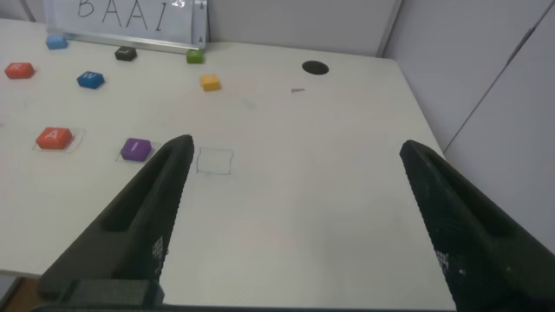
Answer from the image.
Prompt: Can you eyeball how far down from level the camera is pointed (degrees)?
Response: 46

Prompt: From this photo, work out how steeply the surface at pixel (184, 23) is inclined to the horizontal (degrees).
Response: 63

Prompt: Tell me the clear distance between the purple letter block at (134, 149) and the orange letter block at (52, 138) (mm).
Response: 84

